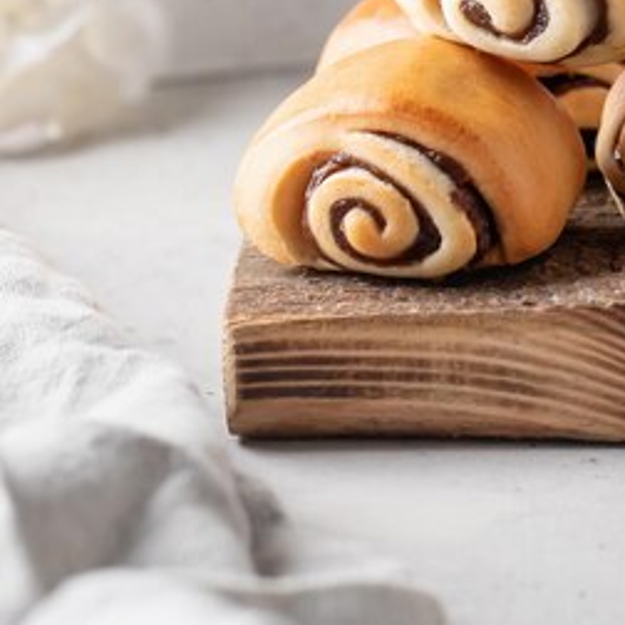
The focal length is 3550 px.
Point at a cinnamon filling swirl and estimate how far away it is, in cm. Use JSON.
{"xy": [412, 204], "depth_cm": 93.5}
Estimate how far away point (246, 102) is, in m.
1.306
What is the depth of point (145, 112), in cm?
129.2
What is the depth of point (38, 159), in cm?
122.3
